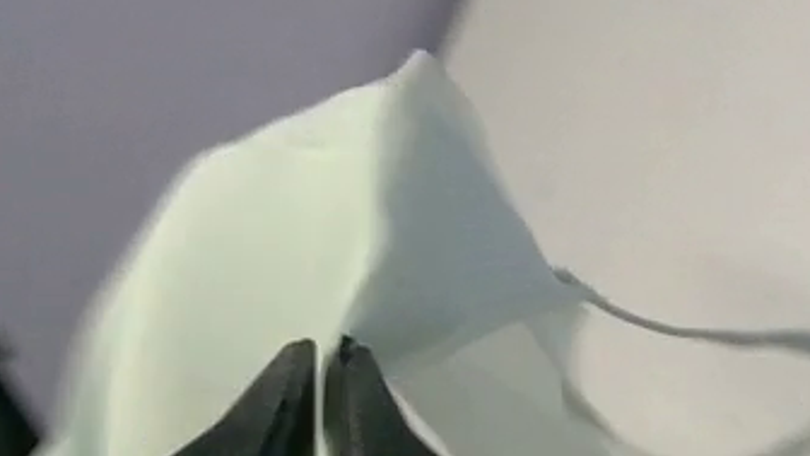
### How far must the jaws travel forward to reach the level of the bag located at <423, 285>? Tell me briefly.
Looks like 28 mm.

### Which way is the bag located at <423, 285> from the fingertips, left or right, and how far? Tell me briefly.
About 17 mm right.

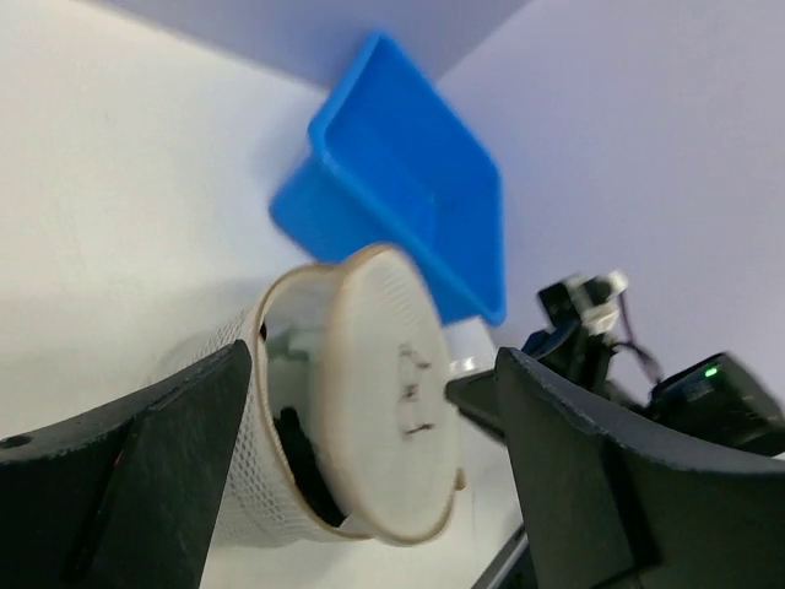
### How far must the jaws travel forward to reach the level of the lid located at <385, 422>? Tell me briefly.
Looks like 27 mm.

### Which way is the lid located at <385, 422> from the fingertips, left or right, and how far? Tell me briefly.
About 3 mm right.

